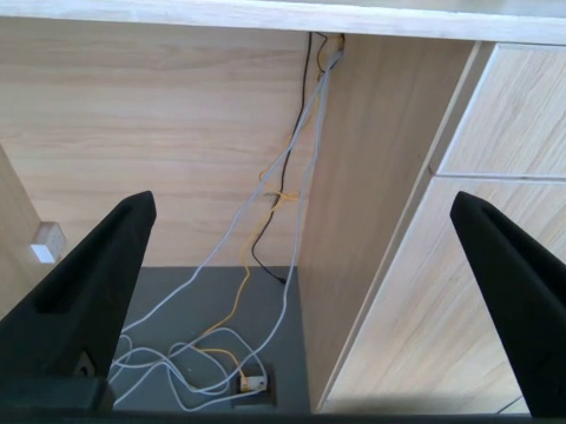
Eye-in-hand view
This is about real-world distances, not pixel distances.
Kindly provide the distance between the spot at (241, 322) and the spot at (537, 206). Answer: 35 inches
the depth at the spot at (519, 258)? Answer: 4 inches
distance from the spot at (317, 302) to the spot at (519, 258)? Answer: 33 inches
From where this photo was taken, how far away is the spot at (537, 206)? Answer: 15 inches
